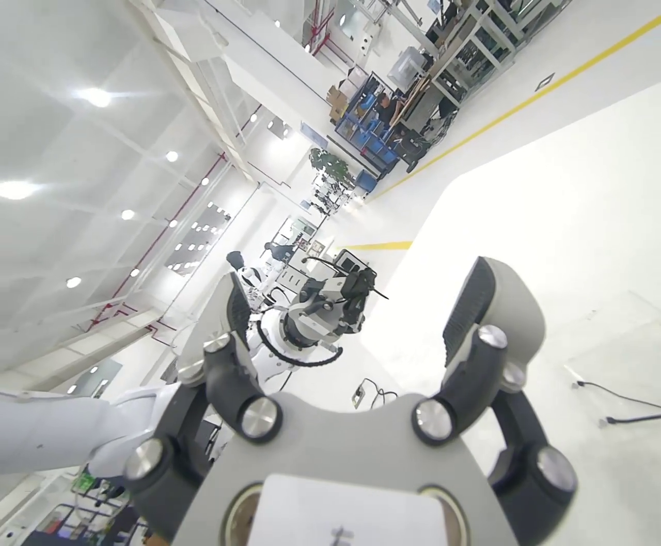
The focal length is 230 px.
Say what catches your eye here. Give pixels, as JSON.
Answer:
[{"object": "zip tie", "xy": [379, 294]}]

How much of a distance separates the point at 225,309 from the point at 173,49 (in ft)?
20.20

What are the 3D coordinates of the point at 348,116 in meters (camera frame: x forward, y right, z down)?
(4.259, -0.026, -2.585)

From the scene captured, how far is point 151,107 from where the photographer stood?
438.0 cm

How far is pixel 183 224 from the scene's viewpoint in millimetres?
6102

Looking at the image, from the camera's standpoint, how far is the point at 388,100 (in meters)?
3.94

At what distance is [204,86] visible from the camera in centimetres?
458.7

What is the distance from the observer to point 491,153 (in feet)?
6.63

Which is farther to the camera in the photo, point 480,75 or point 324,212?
point 324,212

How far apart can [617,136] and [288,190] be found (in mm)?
6390

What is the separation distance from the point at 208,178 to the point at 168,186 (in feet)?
3.38

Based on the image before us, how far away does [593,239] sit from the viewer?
0.951 ft

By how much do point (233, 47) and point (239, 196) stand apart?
320.0 centimetres

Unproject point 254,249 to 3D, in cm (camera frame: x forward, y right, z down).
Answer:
(626.7, -260.1, -16.2)

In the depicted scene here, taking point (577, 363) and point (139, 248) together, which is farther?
point (139, 248)

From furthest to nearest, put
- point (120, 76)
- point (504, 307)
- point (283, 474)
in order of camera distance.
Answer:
1. point (120, 76)
2. point (504, 307)
3. point (283, 474)

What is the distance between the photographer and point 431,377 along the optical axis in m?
0.37

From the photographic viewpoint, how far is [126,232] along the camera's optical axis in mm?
5093
